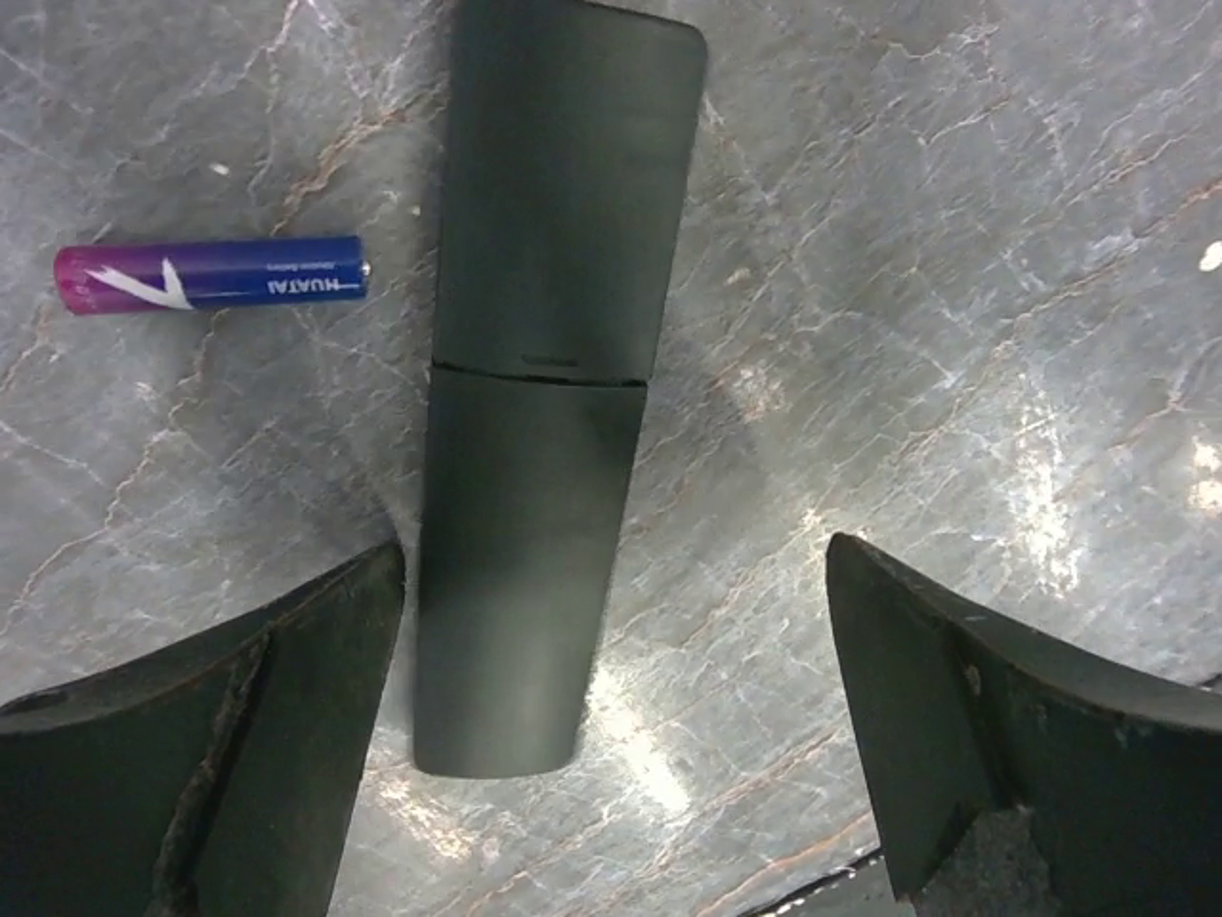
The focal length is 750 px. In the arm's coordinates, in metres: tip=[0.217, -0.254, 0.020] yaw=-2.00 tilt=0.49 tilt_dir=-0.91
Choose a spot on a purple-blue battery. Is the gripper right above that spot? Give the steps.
Purple-blue battery: at (264, 272)
Spot straight below the gripper: (608, 552)
Offset right in the image ≈ -0.053 m
Offset up in the image ≈ 0.059 m
Image right, in the arm's axes = (cos(yaw), sin(yaw)) = (cos(-2.00), sin(-2.00)) = (-0.416, -0.909)
Image up, in the arm's axes = (-sin(yaw), cos(yaw)) = (0.909, -0.416)
Move = offset right * image right + offset up * image up = -0.053 * (-0.416, -0.909) + 0.059 * (0.909, -0.416) = (0.076, 0.024) m
Goal = tip + move = (0.217, -0.254) + (0.076, 0.024) = (0.293, -0.230) m
Distance to move = sqrt(0.076^2 + 0.024^2) = 0.080 m
Lined up (within 0.02 m)? 0.080 >= 0.02, so no
